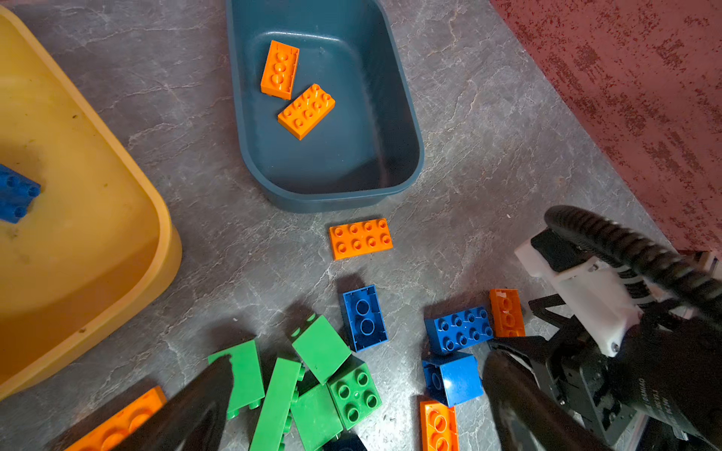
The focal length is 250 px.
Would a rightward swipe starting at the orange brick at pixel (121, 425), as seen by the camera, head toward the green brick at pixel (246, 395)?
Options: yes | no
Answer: yes
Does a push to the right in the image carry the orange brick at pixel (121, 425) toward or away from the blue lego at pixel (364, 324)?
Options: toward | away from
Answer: toward
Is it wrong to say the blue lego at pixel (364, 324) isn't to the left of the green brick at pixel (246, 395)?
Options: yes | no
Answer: no
